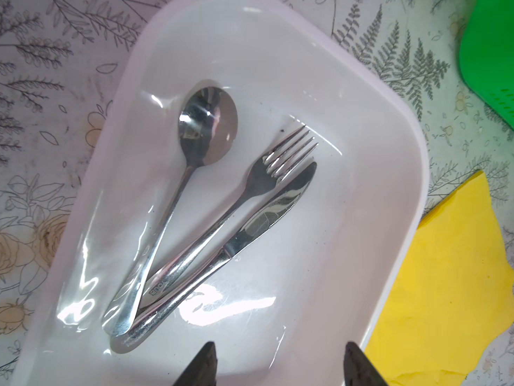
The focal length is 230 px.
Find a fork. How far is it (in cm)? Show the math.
Position in the image: (274, 165)
Opposite edges: (143, 292), (309, 131)
Apparent size = √((309 − 143)² + (292 − 131)²) = 231 px
Physical size ≈ 16.3 cm
Distance = focal length × physical size / apparent size = 230 × 16.3 / 231 = 16.2 cm
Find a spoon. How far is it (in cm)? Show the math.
Position in the image: (208, 117)
Opposite edges: (114, 335), (223, 90)
Apparent size = √((223 − 114)² + (335 − 90)²) = 268 px
Physical size ≈ 17.2 cm
Distance = focal length × physical size / apparent size = 230 × 17.2 / 268 = 14.8 cm
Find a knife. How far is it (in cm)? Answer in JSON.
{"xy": [271, 212], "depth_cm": 18.3}
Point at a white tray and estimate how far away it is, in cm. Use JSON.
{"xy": [297, 298], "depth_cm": 20.2}
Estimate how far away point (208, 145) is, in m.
0.152
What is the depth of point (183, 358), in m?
0.179
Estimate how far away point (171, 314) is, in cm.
17.1
